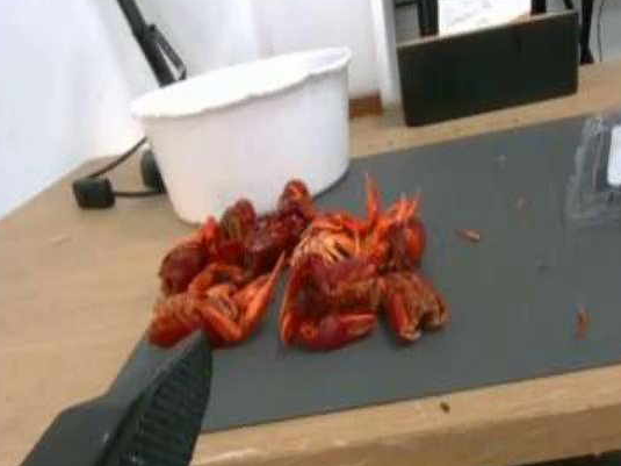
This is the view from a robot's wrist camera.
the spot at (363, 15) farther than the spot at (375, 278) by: 52.5 cm.
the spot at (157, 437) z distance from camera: 9.5 cm.
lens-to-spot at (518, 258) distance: 37.9 cm.
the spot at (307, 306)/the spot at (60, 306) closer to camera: The spot at (307, 306).
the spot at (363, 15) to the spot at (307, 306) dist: 59.8 cm.
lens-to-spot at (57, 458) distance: 8.5 cm.
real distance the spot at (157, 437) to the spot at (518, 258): 33.1 cm.
